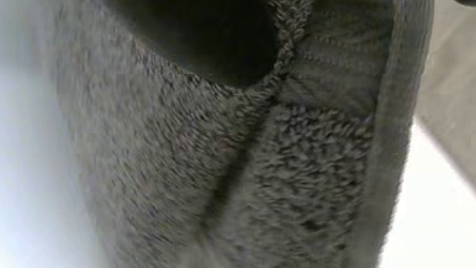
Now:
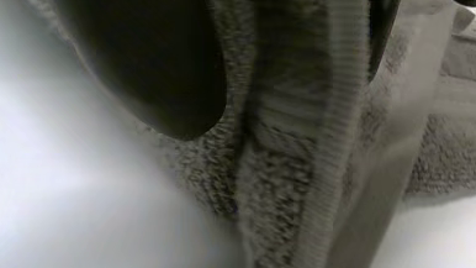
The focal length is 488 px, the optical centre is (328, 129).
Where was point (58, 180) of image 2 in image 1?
out of view
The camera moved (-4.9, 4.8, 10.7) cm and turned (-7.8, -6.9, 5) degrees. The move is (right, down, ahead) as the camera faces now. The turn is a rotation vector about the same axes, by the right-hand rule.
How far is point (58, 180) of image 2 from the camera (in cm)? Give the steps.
Match in image 1: out of view, so can't triangulate
Estimated depth ≈ 20.0 cm
